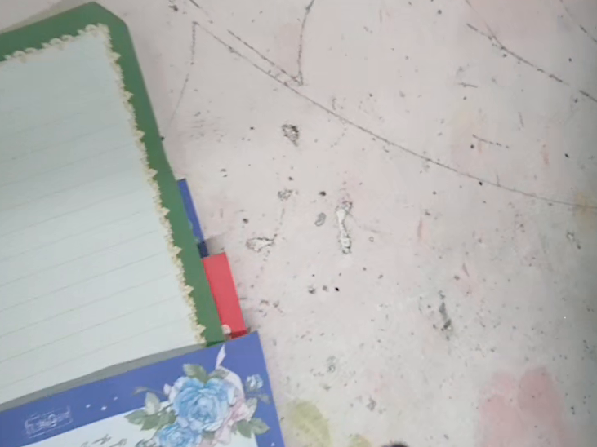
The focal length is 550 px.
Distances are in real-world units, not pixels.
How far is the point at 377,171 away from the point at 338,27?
2.71 inches

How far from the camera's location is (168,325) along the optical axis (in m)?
0.23

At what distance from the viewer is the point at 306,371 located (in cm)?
25.7

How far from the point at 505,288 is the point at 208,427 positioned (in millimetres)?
155

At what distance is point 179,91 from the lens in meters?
0.24

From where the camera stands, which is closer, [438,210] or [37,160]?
[37,160]

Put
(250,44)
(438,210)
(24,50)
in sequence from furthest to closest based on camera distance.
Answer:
(438,210) > (250,44) > (24,50)

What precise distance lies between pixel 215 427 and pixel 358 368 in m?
0.07

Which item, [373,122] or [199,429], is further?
[373,122]

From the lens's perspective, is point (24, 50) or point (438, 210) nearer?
point (24, 50)

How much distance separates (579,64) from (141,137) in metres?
0.23

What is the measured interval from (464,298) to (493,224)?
0.04m

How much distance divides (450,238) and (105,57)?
17.8 cm

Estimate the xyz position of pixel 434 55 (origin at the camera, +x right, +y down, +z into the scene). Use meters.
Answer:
(0.068, -0.080, 0.275)

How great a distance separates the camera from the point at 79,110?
0.23 metres

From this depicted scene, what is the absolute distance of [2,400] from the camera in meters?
0.22

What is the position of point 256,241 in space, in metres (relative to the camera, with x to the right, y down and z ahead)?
(-0.020, 0.007, 0.252)

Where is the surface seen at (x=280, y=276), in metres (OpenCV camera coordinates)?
(-0.009, 0.022, 0.254)

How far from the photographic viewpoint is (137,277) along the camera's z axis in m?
0.23

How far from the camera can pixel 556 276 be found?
11.34 inches

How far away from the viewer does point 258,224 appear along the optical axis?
9.92 inches

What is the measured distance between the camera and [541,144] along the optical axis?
0.946 feet

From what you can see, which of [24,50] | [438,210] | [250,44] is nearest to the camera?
[24,50]
